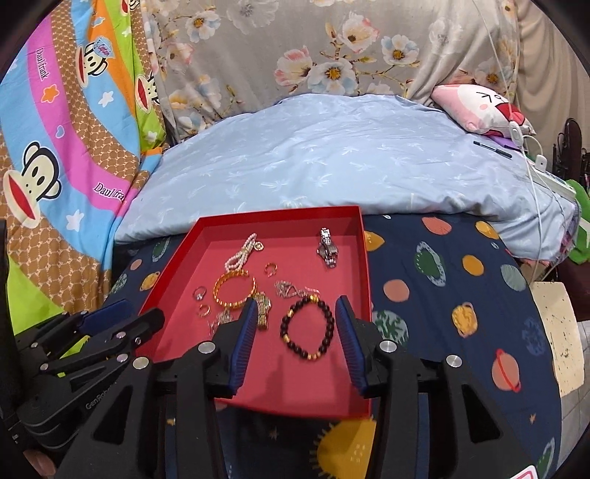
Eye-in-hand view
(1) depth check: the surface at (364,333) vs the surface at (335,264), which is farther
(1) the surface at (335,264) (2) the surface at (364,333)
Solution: (1) the surface at (335,264)
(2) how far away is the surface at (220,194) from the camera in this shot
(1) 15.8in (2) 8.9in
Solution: (1) 15.8in
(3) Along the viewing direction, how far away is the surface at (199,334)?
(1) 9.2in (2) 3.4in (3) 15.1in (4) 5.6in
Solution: (1) 9.2in
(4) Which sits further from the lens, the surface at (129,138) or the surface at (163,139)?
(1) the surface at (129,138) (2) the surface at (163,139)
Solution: (2) the surface at (163,139)
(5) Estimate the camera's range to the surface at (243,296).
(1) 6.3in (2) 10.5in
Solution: (2) 10.5in
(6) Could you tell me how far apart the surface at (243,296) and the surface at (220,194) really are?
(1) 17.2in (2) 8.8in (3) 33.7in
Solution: (2) 8.8in
